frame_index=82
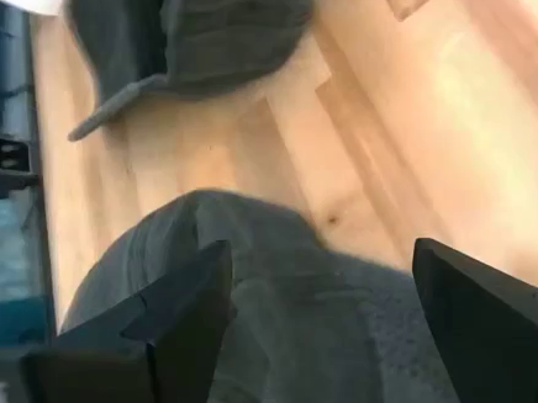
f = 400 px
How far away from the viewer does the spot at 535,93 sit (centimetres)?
roughly 15.7 cm
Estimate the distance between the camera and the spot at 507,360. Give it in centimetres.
roughly 6.6 cm
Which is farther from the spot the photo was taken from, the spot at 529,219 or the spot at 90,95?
the spot at 90,95
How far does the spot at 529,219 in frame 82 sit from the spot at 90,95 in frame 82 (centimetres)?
roughly 38.2 cm
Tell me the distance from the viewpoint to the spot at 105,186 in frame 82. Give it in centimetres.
roughly 35.4 cm
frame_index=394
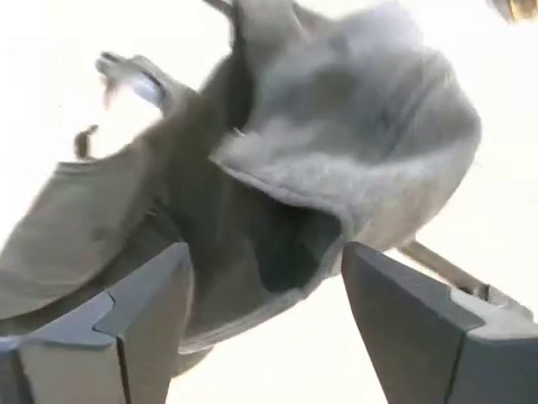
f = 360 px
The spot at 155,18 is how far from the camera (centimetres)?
roughly 44.0 cm
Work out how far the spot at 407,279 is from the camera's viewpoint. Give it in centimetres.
roughly 8.1 cm
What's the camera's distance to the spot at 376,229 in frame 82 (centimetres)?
roughly 19.3 cm
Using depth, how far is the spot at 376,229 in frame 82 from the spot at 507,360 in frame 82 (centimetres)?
roughly 12.8 cm
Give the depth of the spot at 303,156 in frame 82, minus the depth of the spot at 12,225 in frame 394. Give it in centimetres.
-7.8 cm
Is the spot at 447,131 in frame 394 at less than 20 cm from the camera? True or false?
true
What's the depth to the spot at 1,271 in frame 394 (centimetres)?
roughly 18.0 cm
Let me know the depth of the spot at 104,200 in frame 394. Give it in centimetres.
roughly 18.8 cm
